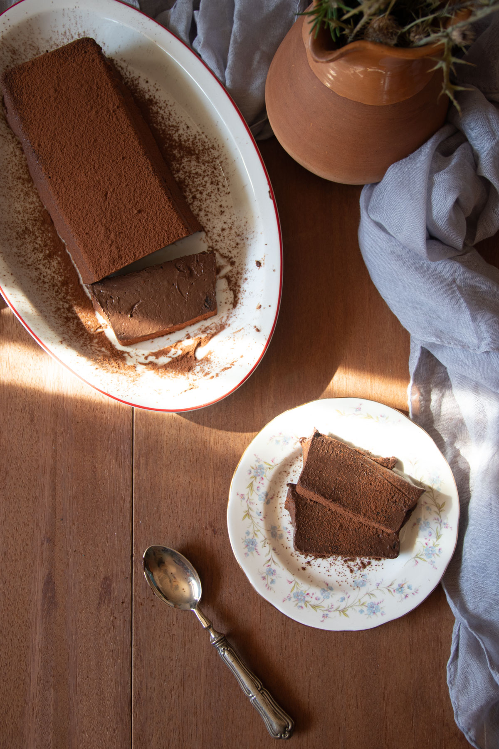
distance camera the chocolate cake loaf at (x=159, y=297)
Report lengths in m. Use a full sentence.
Answer: The chocolate cake loaf at (x=159, y=297) lies at roughly 0.440 metres from the camera.
Please estimate how far the slice of chocolate cake at (x=354, y=484) lies from the spoon bowl at (x=172, y=577). Report lengths in m. Use a full sentence.
Answer: distance from the slice of chocolate cake at (x=354, y=484) to the spoon bowl at (x=172, y=577) is roughly 0.150 metres
How far off is the glazed clay pot at (x=352, y=103) from whoever took this picture? Report lengths in m. Use a full sentence.
Answer: From the viewpoint of this photo, the glazed clay pot at (x=352, y=103) is 0.360 metres away.
So how far is the floral dessert plate at (x=337, y=575) from the chocolate cake loaf at (x=159, y=297)? Report lengths in m. Use a full sentence.
Answer: The Euclidean distance from the floral dessert plate at (x=337, y=575) to the chocolate cake loaf at (x=159, y=297) measures 0.244 metres.
